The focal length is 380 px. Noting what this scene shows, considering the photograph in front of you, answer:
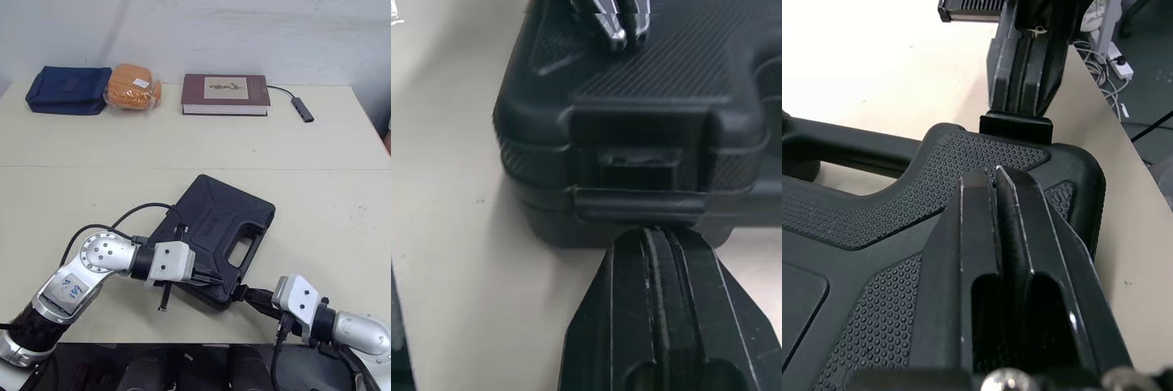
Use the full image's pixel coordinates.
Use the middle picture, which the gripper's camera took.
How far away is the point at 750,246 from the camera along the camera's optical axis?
0.393 feet

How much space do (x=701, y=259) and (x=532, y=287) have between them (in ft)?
0.22

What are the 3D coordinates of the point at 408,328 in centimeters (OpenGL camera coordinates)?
(-5.3, -3.9, -11.8)

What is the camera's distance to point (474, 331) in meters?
0.12

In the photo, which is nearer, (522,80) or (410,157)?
(522,80)

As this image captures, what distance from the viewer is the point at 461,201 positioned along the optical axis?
0.15m

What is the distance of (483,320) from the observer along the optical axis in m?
0.12

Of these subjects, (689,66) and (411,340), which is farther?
(411,340)

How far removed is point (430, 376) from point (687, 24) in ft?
0.39

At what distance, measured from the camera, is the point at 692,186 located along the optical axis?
3.47 inches

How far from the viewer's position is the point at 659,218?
8.7cm

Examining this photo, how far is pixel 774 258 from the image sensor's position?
11.6 centimetres

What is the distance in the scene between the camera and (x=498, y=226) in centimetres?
13.8

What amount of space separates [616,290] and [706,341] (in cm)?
1.7

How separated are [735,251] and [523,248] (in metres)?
0.07

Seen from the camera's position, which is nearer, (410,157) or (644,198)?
(644,198)

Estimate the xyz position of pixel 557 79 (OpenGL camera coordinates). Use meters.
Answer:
(-0.007, 0.027, -0.091)
